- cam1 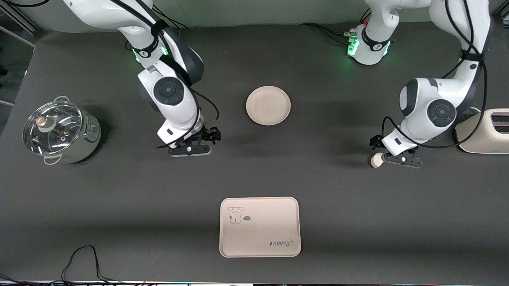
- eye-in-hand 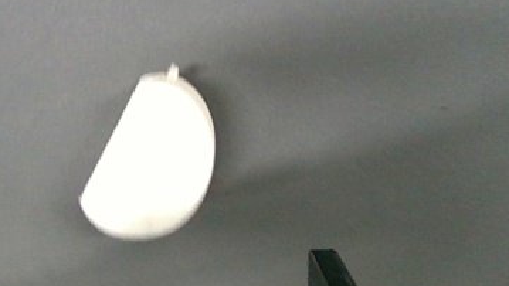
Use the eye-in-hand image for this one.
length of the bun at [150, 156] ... 2.7 inches
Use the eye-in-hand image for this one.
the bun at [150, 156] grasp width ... 1.8 inches
